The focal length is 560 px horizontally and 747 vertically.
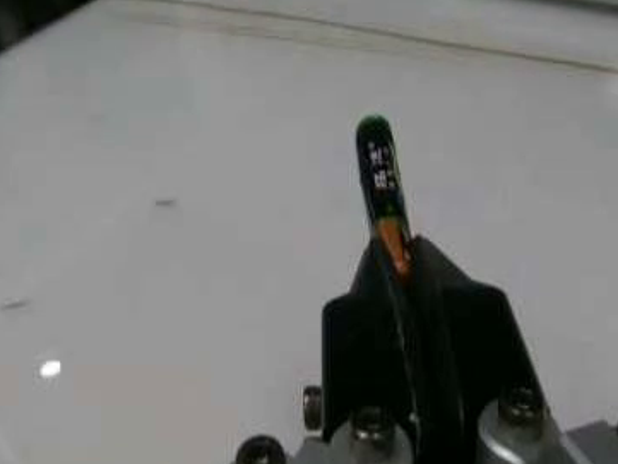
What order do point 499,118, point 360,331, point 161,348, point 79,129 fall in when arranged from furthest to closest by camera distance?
point 79,129 → point 499,118 → point 161,348 → point 360,331

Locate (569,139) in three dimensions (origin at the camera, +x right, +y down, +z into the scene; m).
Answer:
(0.143, -0.038, 0.299)

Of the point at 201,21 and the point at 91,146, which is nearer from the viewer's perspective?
the point at 91,146

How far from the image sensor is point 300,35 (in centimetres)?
44.0

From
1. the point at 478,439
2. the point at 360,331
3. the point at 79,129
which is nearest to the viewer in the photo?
the point at 478,439

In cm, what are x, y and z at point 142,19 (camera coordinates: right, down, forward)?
(-14.9, -14.3, 51.5)

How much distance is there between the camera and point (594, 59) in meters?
0.348

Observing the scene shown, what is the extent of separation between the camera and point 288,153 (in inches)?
13.29

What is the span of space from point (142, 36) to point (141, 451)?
0.340 metres

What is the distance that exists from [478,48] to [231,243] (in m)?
0.205

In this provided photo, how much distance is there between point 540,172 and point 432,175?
56mm

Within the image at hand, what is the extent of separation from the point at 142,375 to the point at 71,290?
0.071m

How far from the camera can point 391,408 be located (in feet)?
0.309

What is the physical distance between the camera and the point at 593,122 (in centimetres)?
30.6

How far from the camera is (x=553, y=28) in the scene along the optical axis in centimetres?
38.3

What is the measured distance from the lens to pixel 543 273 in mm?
242

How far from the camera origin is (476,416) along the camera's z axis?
0.090 metres

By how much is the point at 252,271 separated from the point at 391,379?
0.181 m

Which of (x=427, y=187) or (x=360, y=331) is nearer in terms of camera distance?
(x=360, y=331)

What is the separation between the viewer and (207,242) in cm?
29.6

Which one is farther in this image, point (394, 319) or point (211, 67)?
point (211, 67)

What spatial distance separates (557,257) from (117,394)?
200mm

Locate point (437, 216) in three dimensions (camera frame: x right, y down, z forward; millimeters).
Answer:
(65, -6, 277)
